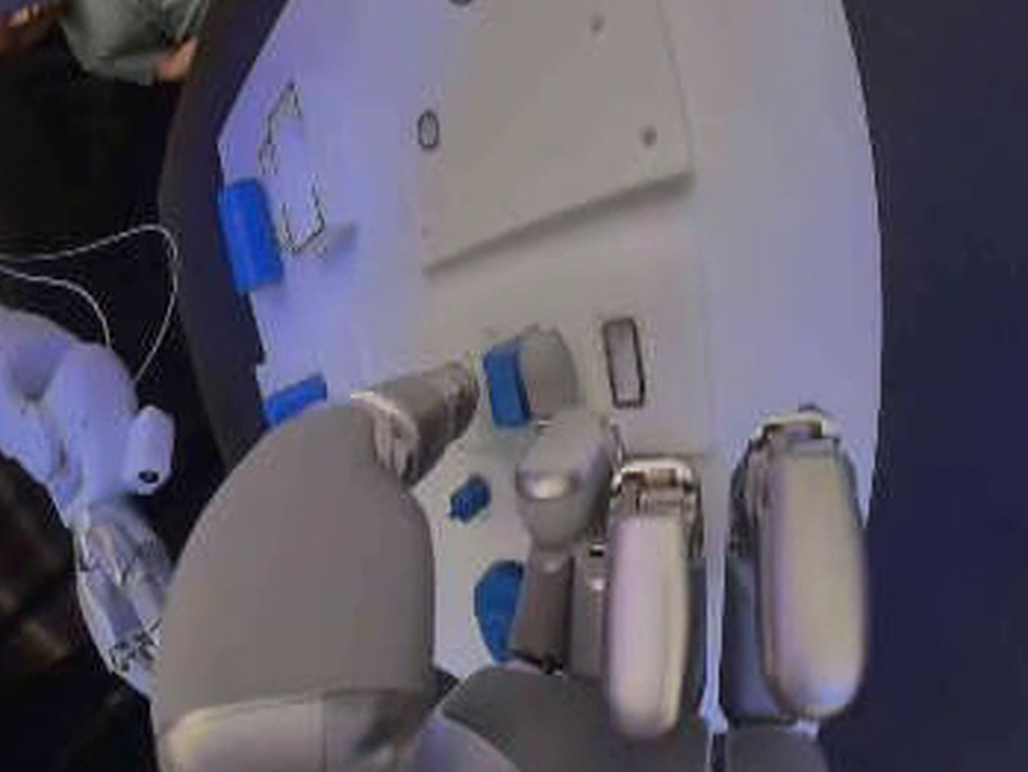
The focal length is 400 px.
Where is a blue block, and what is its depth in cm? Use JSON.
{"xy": [254, 248], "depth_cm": 21.5}
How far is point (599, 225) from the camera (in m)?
0.12
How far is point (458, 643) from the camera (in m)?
0.25
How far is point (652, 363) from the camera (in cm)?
11.5
